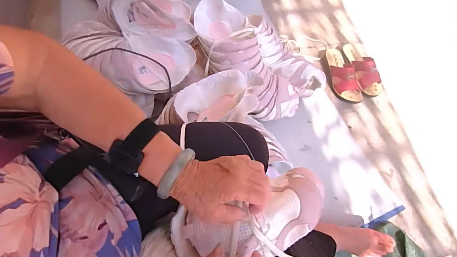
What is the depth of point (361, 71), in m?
0.874
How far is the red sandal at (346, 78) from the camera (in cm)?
88.9
